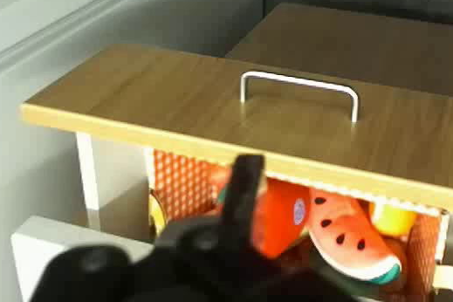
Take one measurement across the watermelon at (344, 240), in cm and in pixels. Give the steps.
True size ≈ 5.2 cm
Edges: (322, 257), (370, 222)
Size in pixels = √((370 − 322)² + (257 − 222)²) = 59 px
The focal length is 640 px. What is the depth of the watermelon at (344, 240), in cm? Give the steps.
Depth = focal length × true size ÷ size in pixels = 640 × 5.2 ÷ 59 = 56.4 cm
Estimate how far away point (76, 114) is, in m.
0.53
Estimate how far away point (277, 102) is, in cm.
56.0
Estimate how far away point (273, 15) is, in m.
1.17
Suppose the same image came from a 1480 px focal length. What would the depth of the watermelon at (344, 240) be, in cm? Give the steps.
Depth = focal length × true size ÷ size in pixels = 1480 × 5.2 ÷ 59 = 130.4 cm
